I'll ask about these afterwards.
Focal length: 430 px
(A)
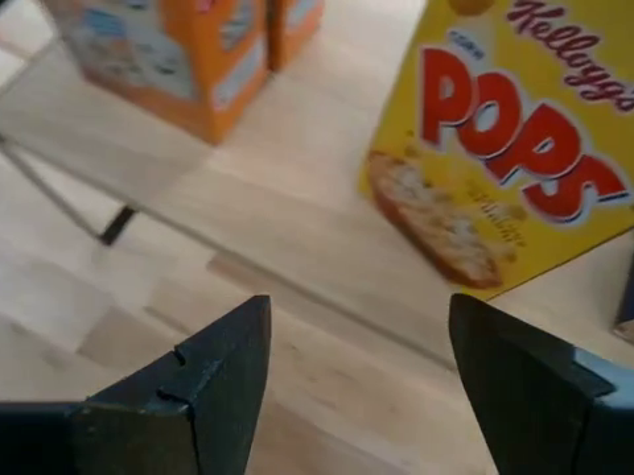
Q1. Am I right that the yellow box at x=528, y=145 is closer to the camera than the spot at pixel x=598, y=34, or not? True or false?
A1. False

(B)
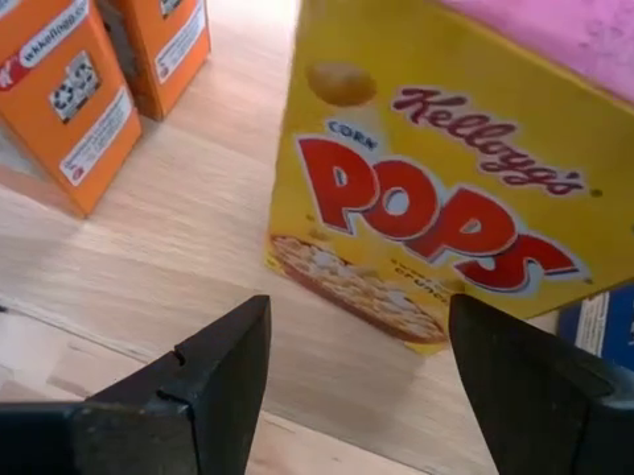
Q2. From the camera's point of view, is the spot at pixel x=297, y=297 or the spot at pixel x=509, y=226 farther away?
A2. The spot at pixel x=297, y=297

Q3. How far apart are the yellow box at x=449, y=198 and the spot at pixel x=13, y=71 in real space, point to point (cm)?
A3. 10.2 cm

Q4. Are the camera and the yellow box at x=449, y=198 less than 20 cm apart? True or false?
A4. True

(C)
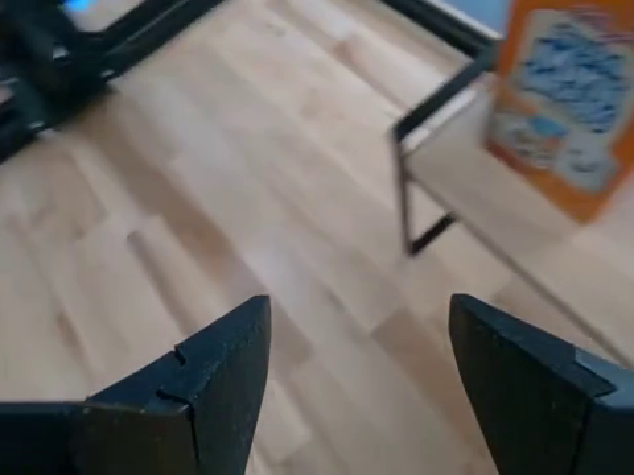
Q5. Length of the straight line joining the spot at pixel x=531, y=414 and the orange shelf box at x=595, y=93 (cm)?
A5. 13.8 cm

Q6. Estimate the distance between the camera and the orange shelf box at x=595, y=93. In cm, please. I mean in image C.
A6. 15.6 cm

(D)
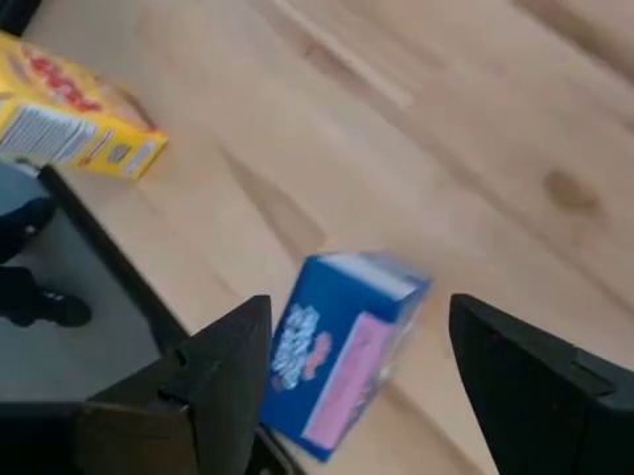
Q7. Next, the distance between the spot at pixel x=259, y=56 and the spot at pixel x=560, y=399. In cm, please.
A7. 31.0 cm

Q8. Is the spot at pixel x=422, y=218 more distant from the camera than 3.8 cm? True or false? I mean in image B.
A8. True

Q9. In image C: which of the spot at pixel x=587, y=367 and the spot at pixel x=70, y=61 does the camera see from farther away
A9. The spot at pixel x=70, y=61

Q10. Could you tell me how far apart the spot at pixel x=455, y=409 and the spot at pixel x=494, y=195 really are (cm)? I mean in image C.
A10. 18.2 cm

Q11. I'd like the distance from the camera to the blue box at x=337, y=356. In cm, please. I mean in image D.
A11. 16.4 cm

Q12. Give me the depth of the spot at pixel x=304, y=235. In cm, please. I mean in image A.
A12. 17.6 cm

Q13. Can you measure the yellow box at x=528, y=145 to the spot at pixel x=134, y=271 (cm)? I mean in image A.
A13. 28.3 cm

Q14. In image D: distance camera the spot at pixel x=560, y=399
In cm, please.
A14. 6.2 cm

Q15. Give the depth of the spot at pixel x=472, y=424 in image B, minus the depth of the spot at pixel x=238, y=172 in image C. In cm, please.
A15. -31.1 cm

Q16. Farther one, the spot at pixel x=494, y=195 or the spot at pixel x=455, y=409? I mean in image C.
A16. The spot at pixel x=455, y=409

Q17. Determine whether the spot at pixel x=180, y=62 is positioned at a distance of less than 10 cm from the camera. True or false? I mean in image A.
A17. False

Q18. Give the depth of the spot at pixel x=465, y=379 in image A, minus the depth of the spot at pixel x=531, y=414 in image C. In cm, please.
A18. 2.5 cm

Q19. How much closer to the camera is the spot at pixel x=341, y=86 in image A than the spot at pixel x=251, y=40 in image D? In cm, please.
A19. 11.4 cm

